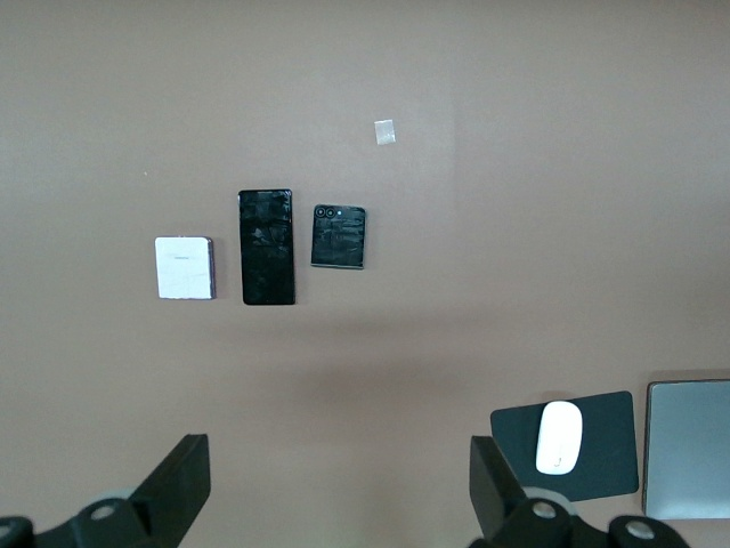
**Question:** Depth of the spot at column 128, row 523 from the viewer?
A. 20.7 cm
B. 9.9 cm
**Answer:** B

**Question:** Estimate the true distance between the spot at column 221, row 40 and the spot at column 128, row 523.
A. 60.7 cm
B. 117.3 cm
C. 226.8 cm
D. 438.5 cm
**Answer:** A

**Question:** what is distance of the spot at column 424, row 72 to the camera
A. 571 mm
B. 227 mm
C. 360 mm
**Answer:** A

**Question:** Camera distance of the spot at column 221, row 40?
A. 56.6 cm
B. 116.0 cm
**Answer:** A

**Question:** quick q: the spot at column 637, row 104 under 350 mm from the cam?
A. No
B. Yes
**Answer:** A

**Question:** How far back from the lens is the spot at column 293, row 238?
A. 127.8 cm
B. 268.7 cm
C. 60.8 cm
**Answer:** C

